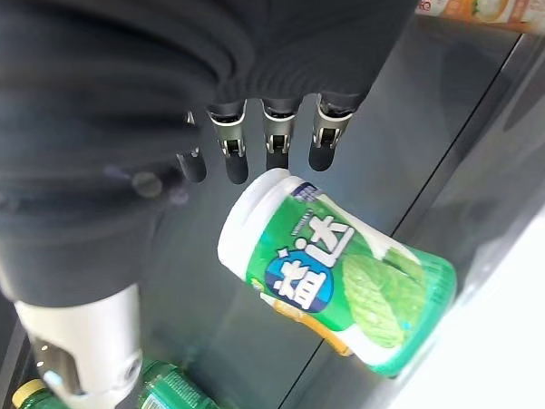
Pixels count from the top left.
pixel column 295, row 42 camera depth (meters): 0.07
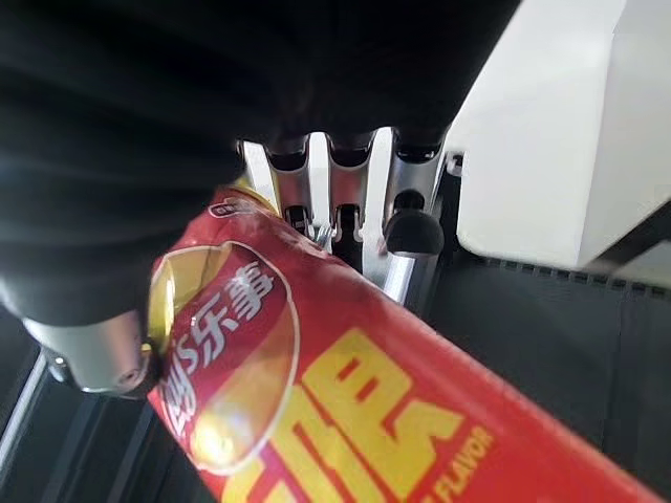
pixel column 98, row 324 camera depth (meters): 0.07
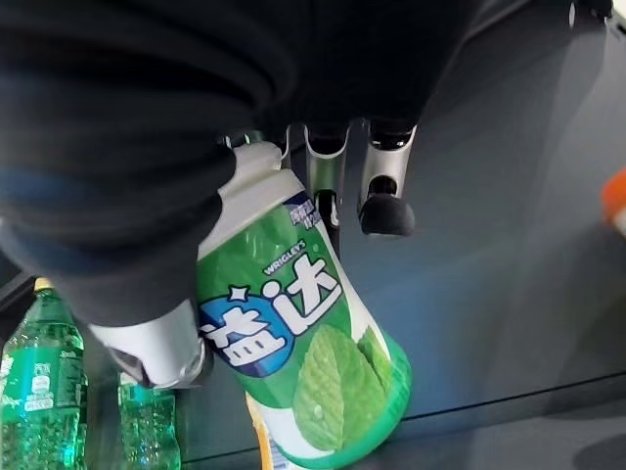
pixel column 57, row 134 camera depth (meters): 0.04
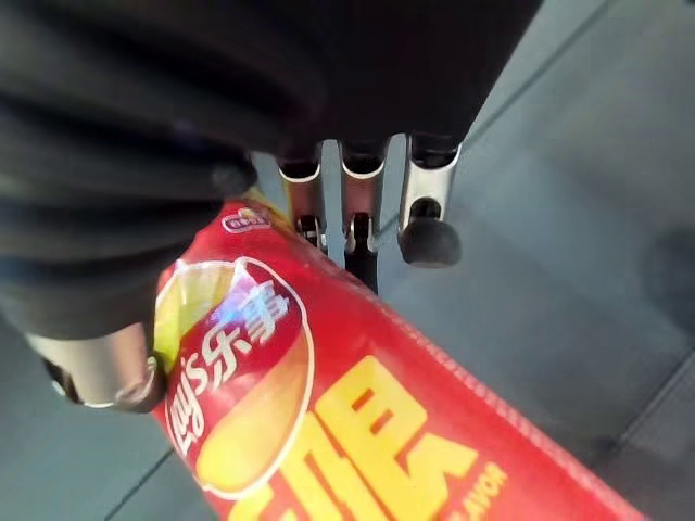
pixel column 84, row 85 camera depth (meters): 0.04
